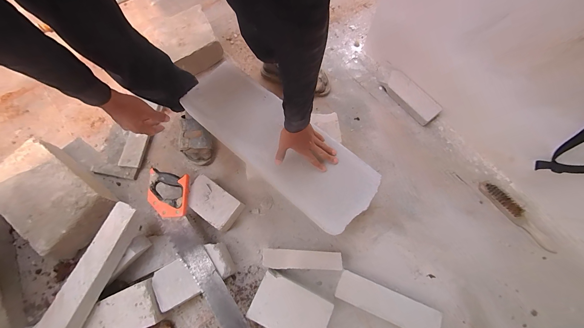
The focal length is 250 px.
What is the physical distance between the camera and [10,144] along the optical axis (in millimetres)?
879

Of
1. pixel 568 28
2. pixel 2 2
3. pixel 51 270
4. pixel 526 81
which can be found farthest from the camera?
pixel 51 270

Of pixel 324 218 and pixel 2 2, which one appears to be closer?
pixel 2 2

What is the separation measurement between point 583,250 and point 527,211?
18.8cm

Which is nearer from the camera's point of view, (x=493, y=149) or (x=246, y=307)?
(x=246, y=307)

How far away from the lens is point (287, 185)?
678 millimetres

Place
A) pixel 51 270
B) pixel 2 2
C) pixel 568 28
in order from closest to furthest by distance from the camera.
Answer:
pixel 2 2 → pixel 568 28 → pixel 51 270

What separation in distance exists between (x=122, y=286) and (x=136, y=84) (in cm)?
53.9

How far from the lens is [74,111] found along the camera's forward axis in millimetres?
907

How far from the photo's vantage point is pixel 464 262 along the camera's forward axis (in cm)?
71.9

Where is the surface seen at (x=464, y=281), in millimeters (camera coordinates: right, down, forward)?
(492, 334, 702)

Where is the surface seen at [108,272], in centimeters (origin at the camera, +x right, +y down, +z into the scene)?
(-44.0, 26.1, 59.2)

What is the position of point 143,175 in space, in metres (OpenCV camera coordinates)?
(-0.497, 0.037, 0.826)

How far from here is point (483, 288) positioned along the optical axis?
0.697m

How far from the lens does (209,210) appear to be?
706mm

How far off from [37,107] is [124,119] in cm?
71.1

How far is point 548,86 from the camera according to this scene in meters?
0.582

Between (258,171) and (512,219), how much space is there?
76.8cm

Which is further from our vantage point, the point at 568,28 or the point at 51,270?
the point at 51,270

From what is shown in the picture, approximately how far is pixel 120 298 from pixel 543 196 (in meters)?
1.205

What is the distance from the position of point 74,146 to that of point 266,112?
2.344ft

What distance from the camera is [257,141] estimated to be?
722 mm

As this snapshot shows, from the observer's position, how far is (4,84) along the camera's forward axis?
3.123ft
